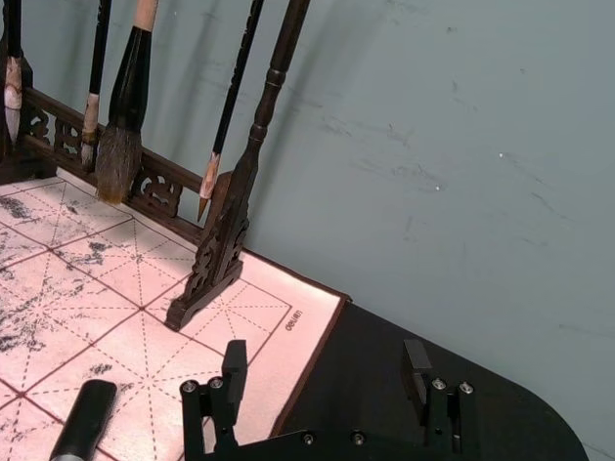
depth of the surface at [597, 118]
The camera is 326 mm from the surface at [597, 118].

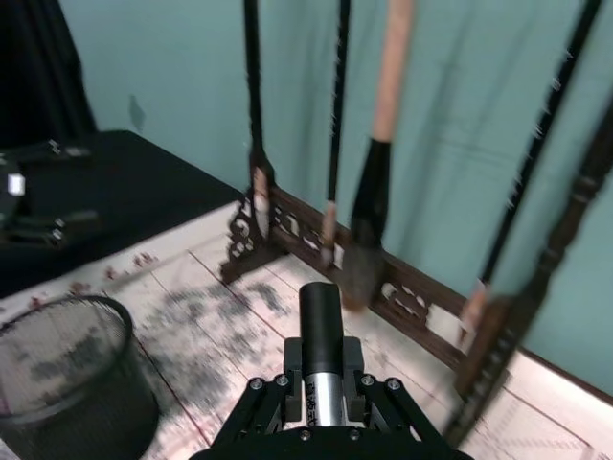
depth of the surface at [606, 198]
The camera is 263 mm from the surface at [606, 198].

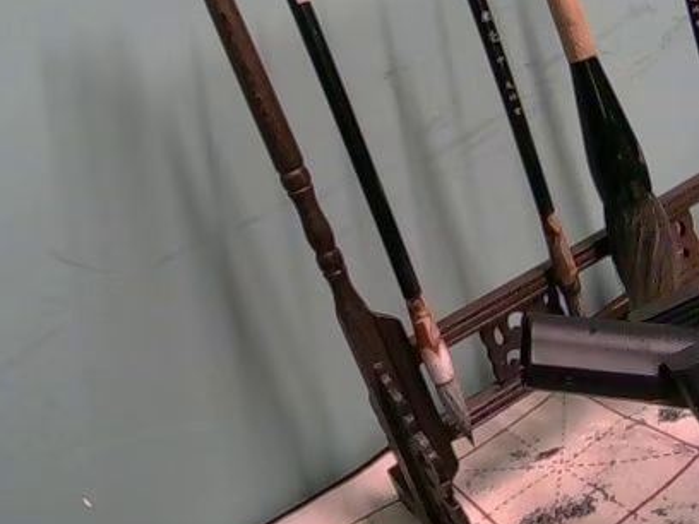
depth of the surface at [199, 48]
The camera is 335 mm from the surface at [199, 48].

